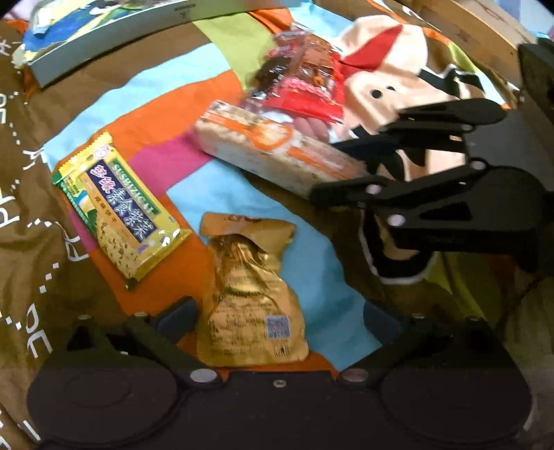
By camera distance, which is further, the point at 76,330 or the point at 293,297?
the point at 293,297

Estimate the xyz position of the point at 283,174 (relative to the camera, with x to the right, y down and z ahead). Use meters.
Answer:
(0.002, -0.045, 0.177)

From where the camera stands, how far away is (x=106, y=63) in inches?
6.62

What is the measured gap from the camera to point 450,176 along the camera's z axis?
0.11m

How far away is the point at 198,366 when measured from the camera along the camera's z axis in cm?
6.0

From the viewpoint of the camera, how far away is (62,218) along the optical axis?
5.42 inches

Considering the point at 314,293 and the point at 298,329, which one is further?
the point at 314,293

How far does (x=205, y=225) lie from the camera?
0.17m

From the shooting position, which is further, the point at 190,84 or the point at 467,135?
the point at 190,84

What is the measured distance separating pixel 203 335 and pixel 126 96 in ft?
0.67

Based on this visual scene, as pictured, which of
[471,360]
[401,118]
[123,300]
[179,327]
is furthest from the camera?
[401,118]

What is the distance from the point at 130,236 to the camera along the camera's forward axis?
147mm

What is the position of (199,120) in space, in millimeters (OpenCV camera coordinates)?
(-59, -86, 170)

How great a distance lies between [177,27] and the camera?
193 millimetres

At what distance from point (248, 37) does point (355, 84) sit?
134 millimetres

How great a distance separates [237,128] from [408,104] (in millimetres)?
202

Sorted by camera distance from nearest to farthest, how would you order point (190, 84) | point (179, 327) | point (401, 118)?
point (179, 327) < point (401, 118) < point (190, 84)

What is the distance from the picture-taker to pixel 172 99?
185 mm

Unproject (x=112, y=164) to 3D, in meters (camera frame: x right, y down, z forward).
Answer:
(-0.119, -0.053, 0.151)

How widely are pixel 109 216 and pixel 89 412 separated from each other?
0.14 m

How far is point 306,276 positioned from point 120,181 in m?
0.14

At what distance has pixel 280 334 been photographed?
0.14 metres
